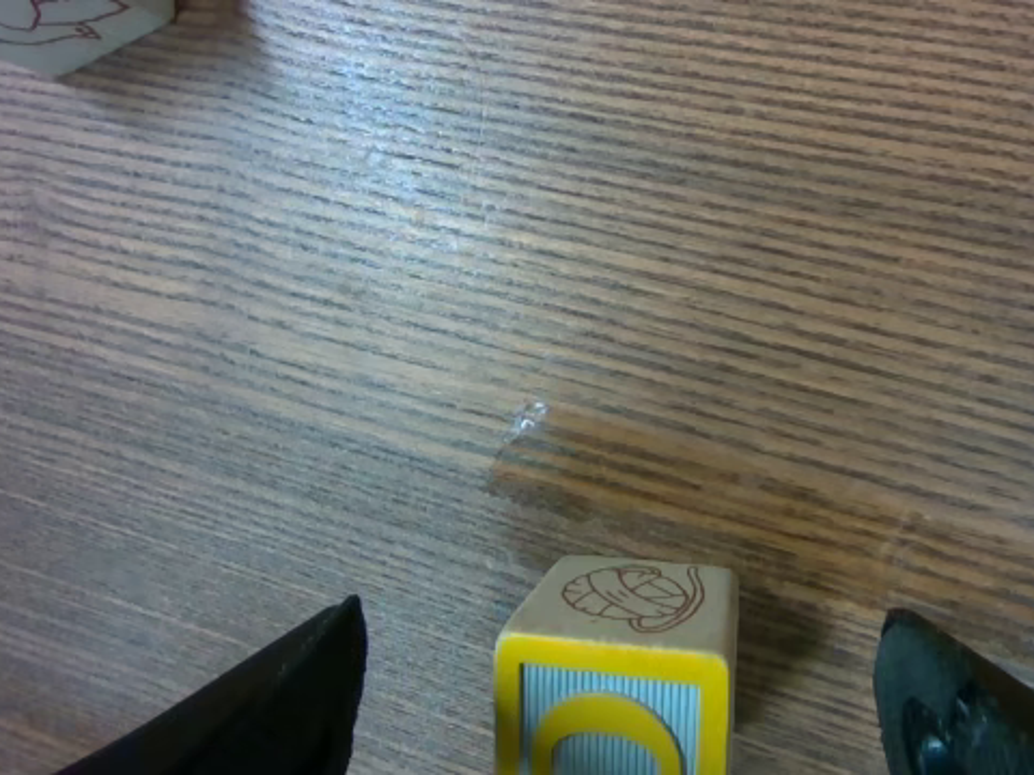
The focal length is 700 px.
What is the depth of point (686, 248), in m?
0.107
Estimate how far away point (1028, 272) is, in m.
0.098
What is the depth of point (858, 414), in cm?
10.4
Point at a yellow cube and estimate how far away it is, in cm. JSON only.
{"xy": [615, 659], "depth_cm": 8.2}
